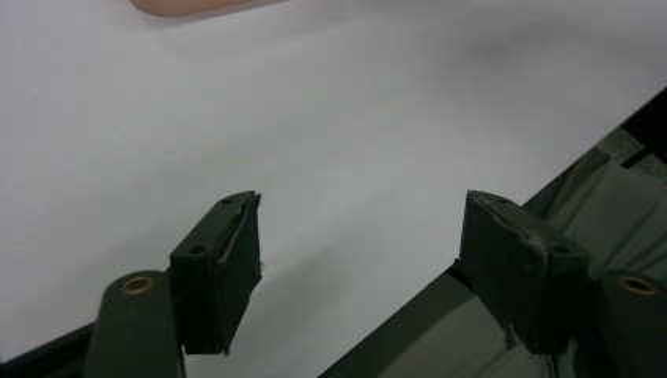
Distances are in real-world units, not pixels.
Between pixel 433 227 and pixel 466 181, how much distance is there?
0.037 metres

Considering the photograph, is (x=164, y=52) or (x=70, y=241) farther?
(x=164, y=52)

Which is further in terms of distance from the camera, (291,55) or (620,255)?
(620,255)

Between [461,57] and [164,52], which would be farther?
[461,57]

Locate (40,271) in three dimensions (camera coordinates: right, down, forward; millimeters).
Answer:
(-105, 29, 121)

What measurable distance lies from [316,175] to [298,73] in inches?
2.68

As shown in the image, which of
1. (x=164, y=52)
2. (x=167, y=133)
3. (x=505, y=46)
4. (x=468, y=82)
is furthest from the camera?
(x=505, y=46)

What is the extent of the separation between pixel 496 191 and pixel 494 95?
77 mm

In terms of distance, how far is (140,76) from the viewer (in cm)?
17.1

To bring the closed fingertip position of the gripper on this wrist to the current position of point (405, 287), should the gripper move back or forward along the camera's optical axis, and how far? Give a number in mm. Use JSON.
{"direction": "forward", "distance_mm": 35}

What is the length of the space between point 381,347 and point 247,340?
52 mm

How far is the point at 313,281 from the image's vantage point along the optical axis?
14.1 cm

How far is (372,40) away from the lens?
0.225 m

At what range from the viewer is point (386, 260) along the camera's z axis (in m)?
0.152

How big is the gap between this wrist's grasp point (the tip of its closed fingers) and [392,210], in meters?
0.055

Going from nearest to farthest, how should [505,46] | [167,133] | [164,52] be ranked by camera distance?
[167,133]
[164,52]
[505,46]

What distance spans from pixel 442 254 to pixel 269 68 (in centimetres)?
13.6

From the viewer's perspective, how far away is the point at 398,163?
180 millimetres

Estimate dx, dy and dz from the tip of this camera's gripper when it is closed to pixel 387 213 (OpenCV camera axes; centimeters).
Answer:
(1.6, 0.4, 5.1)

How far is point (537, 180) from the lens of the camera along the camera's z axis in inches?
7.78

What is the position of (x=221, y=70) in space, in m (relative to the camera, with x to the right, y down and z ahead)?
(-0.061, -0.064, 0.184)

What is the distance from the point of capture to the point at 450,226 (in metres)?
0.169

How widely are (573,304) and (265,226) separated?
112 mm

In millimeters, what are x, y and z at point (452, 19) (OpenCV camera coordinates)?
(90, -129, 259)

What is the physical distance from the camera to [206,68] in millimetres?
183

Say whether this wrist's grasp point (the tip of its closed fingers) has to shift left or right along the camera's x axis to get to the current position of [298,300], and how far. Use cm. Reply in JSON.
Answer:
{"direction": "left", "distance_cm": 2.4}

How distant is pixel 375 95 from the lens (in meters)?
0.201
